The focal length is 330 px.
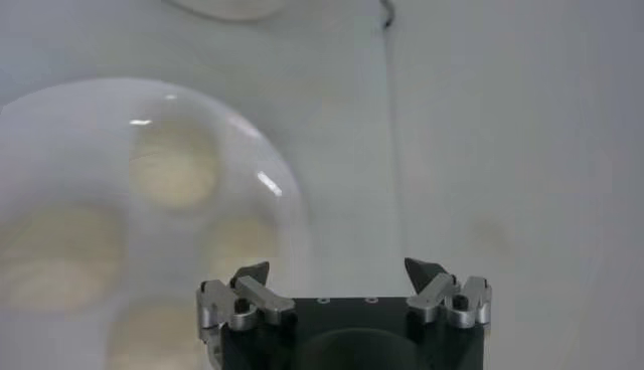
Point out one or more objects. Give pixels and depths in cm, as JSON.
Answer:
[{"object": "baozi", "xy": [174, 166], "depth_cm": 32.3}]

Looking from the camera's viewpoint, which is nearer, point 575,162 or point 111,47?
point 111,47

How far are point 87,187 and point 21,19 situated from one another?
14.9 cm

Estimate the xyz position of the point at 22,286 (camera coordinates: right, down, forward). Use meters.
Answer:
(-0.226, 0.071, 0.246)

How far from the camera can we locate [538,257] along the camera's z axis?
0.371m

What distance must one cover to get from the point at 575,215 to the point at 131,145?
44.9 cm

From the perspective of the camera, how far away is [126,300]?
0.286 meters

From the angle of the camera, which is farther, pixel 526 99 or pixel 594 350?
pixel 526 99

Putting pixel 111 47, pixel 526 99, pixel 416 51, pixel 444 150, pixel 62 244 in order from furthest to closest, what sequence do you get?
pixel 416 51 → pixel 444 150 → pixel 526 99 → pixel 111 47 → pixel 62 244

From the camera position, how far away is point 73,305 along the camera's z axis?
26.4 centimetres

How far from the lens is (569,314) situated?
0.347 m

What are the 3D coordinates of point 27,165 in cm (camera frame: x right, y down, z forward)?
(-22.9, -2.0, 25.3)

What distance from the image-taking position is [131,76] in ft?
1.046

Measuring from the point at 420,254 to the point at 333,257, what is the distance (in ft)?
0.487

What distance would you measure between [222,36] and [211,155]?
0.483ft

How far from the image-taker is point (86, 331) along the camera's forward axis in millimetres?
267

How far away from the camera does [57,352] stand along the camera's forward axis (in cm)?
25.5

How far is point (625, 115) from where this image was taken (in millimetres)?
318
